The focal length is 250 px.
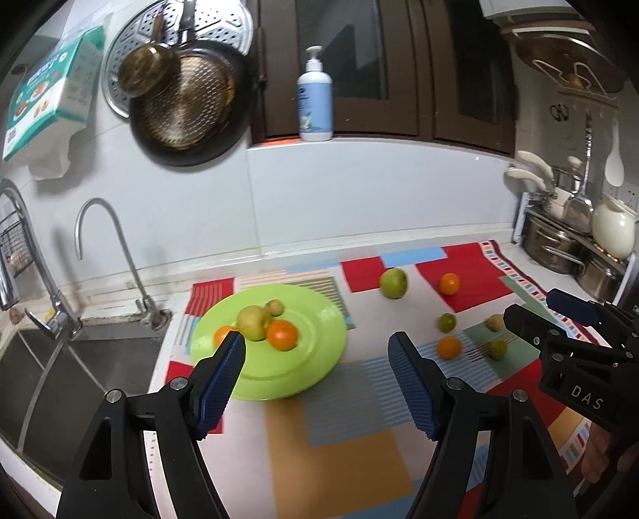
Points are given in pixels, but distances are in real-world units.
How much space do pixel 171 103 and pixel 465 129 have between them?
0.647m

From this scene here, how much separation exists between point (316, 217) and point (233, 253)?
17.3 centimetres

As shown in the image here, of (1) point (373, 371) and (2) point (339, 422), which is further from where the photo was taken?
(1) point (373, 371)

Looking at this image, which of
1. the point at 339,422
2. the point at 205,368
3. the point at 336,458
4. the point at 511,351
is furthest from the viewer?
the point at 511,351

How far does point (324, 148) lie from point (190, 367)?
0.403 m

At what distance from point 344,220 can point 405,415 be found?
359 mm

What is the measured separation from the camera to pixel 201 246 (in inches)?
17.19

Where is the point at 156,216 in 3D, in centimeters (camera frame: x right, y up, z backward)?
(-30.3, 10.2, -38.4)

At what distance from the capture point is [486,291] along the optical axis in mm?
394

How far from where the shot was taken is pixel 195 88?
0.833ft

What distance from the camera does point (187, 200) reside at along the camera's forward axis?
38.6 cm

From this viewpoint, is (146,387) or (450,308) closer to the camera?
(146,387)

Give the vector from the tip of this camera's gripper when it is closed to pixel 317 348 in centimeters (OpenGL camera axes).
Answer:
(0.1, -6.7, -18.0)

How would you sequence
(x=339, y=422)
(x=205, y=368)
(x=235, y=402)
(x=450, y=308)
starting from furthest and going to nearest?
1. (x=450, y=308)
2. (x=235, y=402)
3. (x=339, y=422)
4. (x=205, y=368)

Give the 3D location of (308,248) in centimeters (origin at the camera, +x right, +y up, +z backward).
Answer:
(-1.7, 4.4, -48.4)

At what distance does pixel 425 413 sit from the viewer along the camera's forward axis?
0.066 m

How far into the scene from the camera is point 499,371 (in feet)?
0.805

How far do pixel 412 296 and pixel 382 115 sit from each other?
377 millimetres

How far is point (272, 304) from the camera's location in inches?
14.48

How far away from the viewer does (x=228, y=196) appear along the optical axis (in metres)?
0.401

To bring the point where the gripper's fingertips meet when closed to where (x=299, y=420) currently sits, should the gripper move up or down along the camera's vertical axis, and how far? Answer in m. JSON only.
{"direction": "down", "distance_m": 0.126}

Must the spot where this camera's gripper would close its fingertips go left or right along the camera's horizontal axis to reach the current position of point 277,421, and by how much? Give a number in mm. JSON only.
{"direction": "left", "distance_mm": 42}

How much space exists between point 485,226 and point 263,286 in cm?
58.8

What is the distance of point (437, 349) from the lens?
28.6 cm

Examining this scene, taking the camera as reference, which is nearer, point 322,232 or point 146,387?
point 146,387

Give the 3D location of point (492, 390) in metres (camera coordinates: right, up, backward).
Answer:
(0.223, -0.151, -0.224)

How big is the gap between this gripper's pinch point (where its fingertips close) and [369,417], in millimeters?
167
